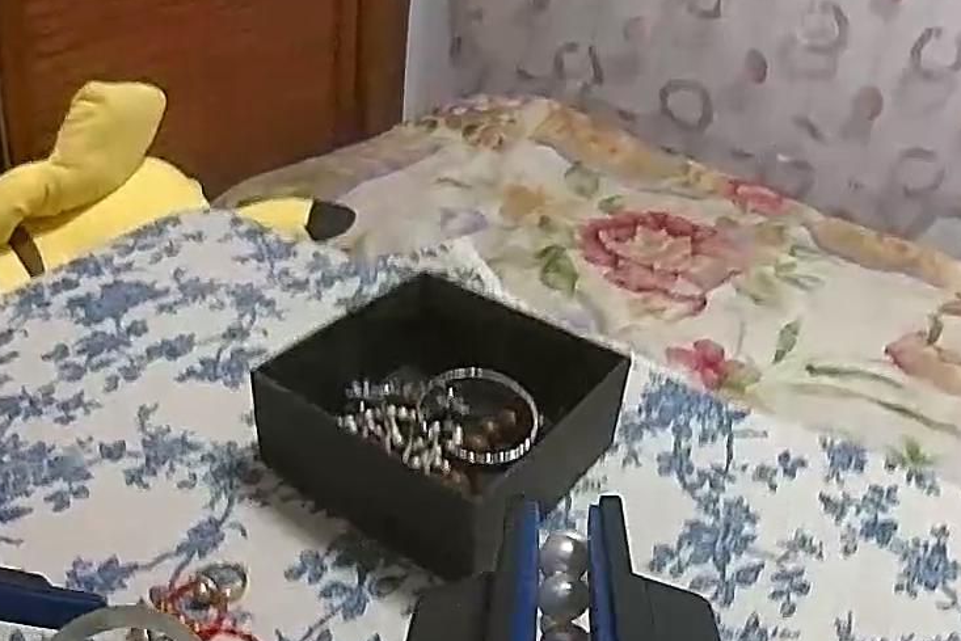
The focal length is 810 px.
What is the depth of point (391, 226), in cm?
111.3
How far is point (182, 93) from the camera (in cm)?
108.4
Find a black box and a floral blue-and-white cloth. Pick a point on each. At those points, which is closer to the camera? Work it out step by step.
Black box: at (431, 323), depth ≈ 43.7 cm
Floral blue-and-white cloth: at (81, 418), depth ≈ 37.3 cm
Comparison: 37.3 < 43.7
Answer: floral blue-and-white cloth
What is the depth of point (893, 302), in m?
1.194
